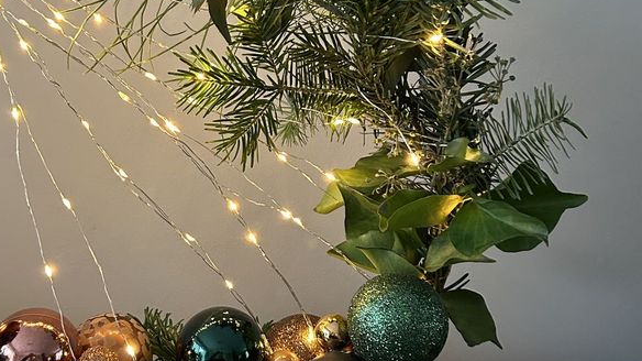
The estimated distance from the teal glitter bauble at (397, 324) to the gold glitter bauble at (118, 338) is 18.7 centimetres.
